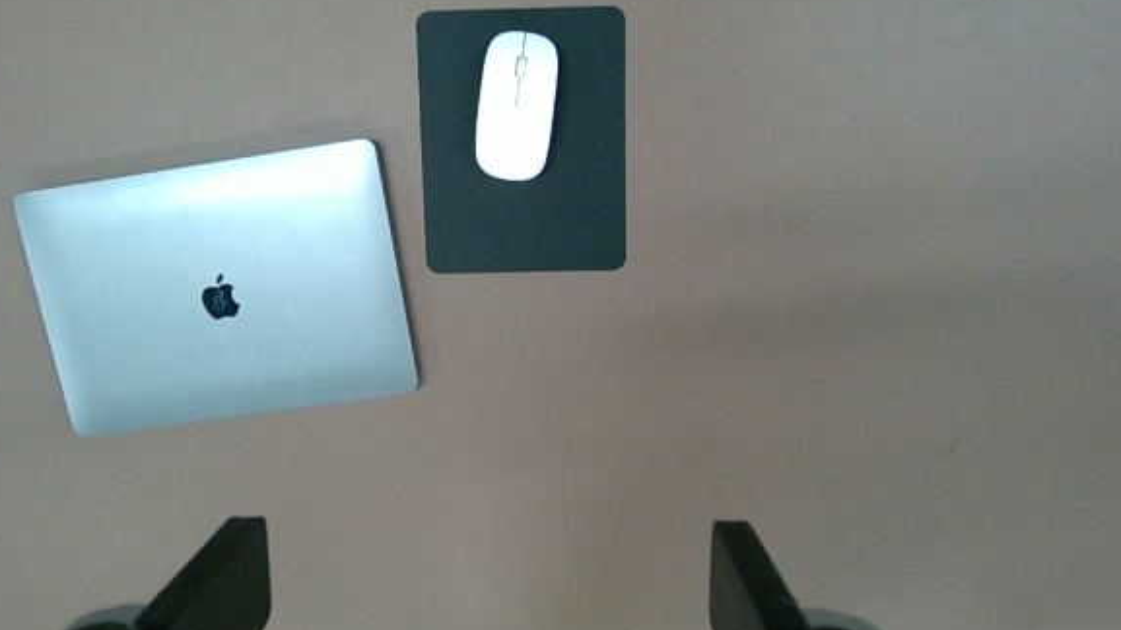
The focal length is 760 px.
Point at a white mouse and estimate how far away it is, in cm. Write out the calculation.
Pixel: (519, 67)
Edges: (508, 180), (524, 31)
Apparent size = √((524 - 508)² + (180 - 31)²) = 150 px
Actual size ≈ 11.4 cm
Distance = focal length · actual size / apparent size = 760 · 11.4 / 150 = 57.8 cm
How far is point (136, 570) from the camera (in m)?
0.67
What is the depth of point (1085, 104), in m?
0.60
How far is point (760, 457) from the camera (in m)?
0.65
